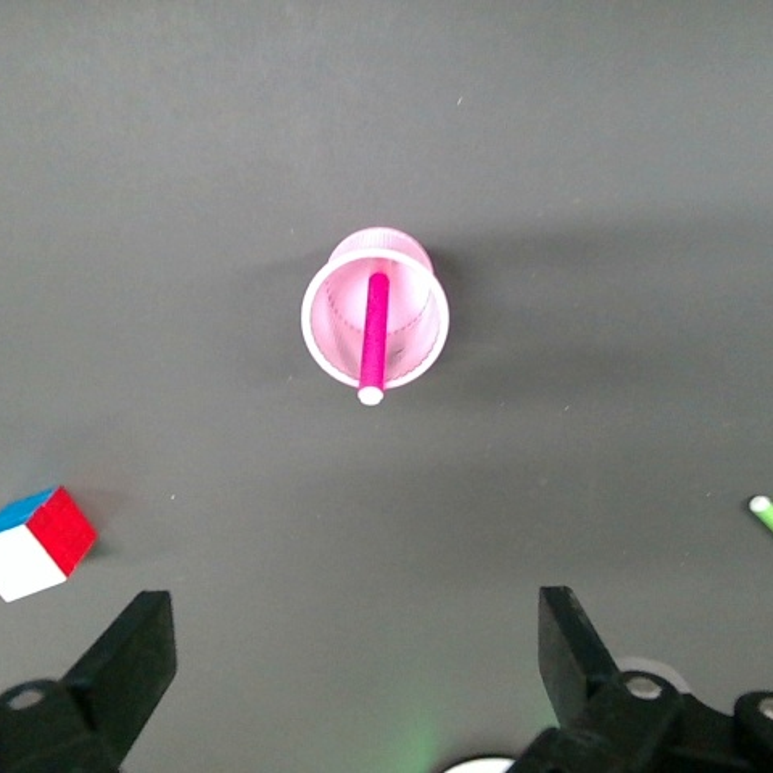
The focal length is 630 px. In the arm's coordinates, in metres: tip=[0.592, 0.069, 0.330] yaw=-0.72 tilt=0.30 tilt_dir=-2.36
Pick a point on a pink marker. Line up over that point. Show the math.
Pink marker: at (376, 337)
Spot straight below the gripper: (388, 341)
Offset right in the picture ≈ -0.008 m
Offset up in the picture ≈ 0.003 m
Picture right, in the arm's axes = (cos(yaw), sin(yaw)) = (cos(-0.72), sin(-0.72)) = (0.752, -0.659)
Picture up, in the arm's axes = (-sin(yaw), cos(yaw)) = (0.659, 0.752)
Move = offset right * picture right + offset up * picture up = -0.008 * (0.752, -0.659) + 0.003 * (0.659, 0.752) = (-0.004, 0.008) m
Goal = tip + move = (0.592, 0.069) + (-0.004, 0.008) = (0.588, 0.077) m
Distance to move = sqrt((-0.004)^2 + 0.008^2) = 0.009 m
Lined up already (within 0.02 m)? 0.009 < 0.02, so yes
